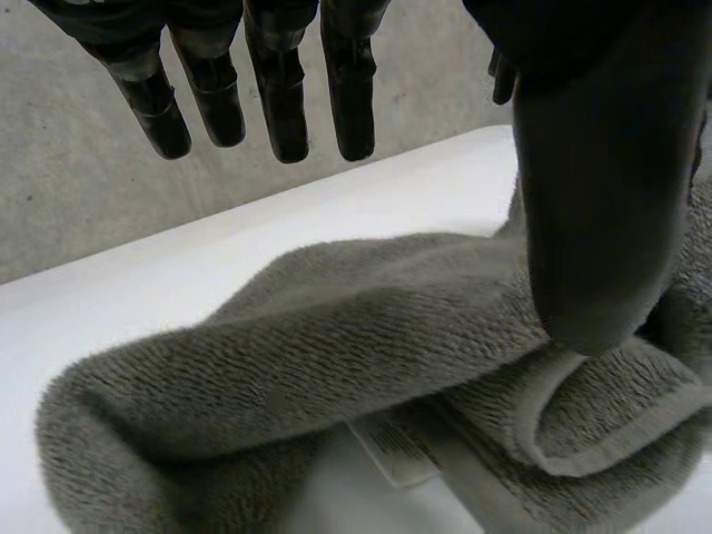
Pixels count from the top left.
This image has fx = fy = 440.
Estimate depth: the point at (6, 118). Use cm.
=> 55.4 cm.
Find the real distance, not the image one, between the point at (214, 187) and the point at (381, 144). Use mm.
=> 326 mm.
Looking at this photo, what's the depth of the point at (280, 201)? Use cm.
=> 70.3 cm.
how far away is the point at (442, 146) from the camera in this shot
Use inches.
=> 34.1 in.
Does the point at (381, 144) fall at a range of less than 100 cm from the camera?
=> Yep.
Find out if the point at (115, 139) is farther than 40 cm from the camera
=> Yep.
